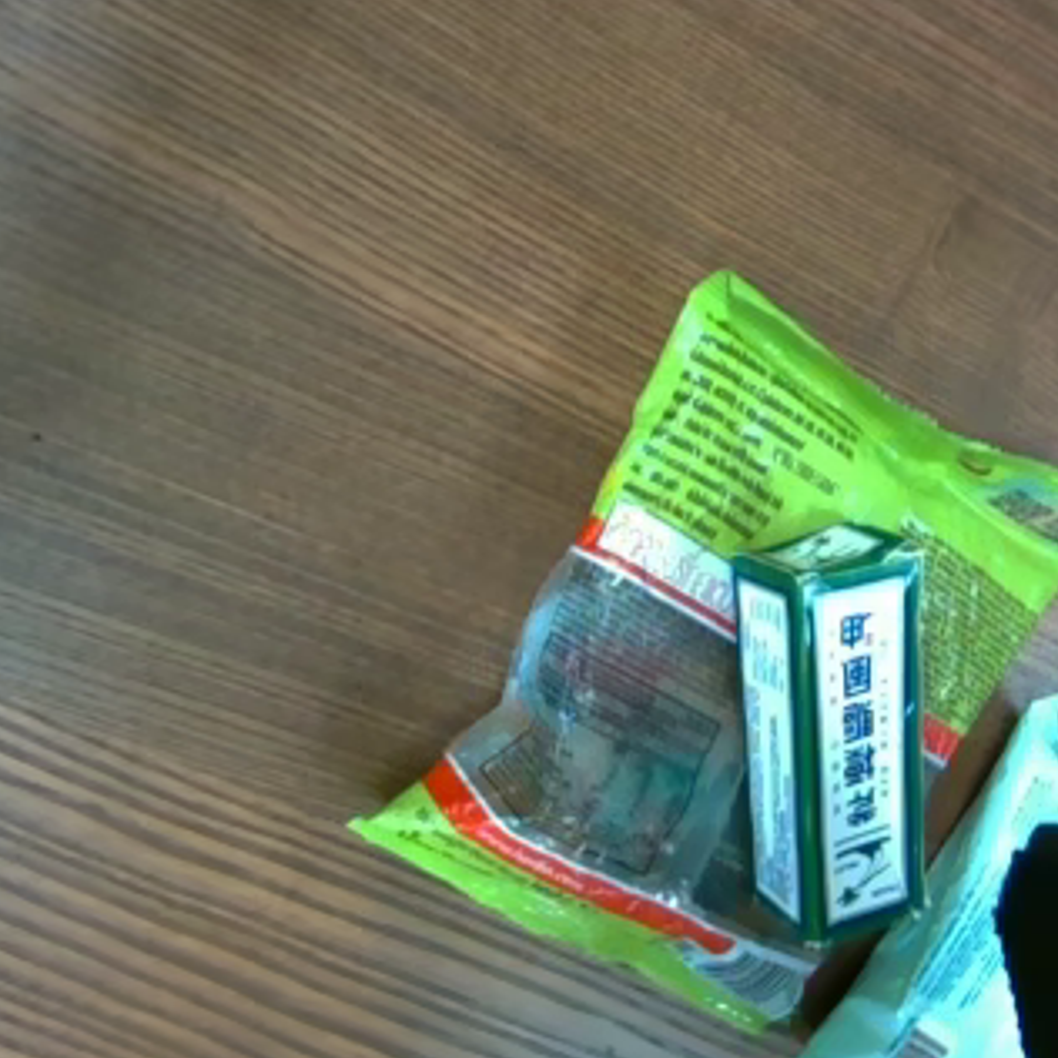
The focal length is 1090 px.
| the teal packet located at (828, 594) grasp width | 3.9 centimetres. |
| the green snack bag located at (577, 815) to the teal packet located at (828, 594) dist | 7.7 centimetres. |
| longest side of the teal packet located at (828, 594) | 9.6 centimetres. |
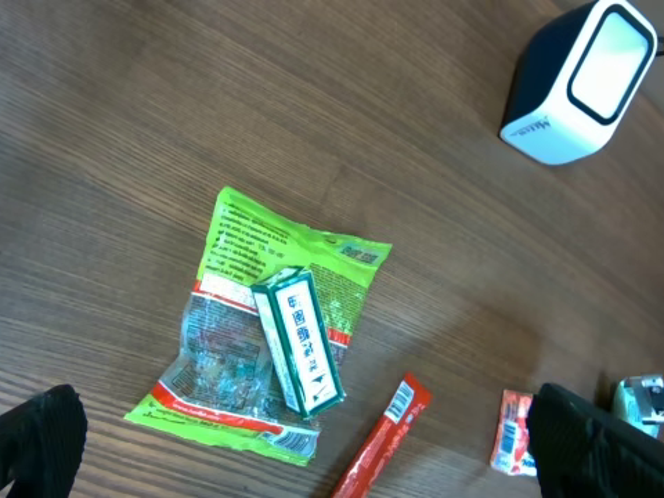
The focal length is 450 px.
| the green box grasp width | 3.8 centimetres. |
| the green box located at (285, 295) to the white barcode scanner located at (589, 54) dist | 32.7 centimetres. |
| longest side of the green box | 9.6 centimetres. |
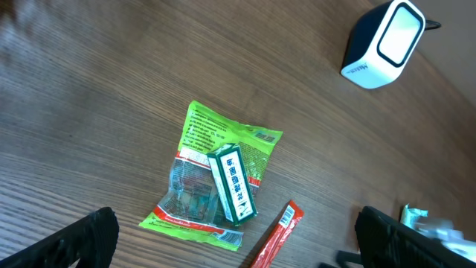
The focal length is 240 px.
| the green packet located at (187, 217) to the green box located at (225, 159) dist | 8.0 centimetres. |
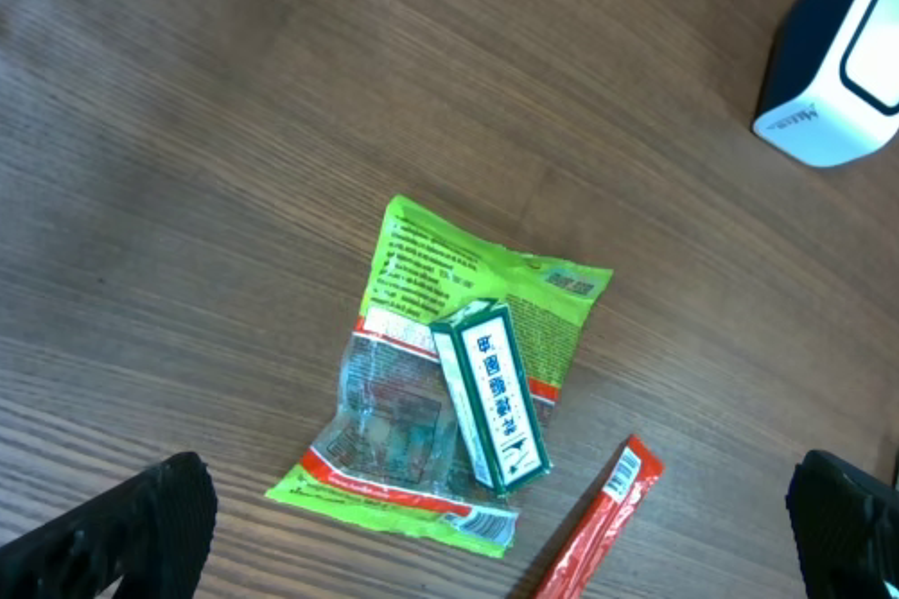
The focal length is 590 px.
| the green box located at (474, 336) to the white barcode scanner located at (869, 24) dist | 32.7 centimetres. |
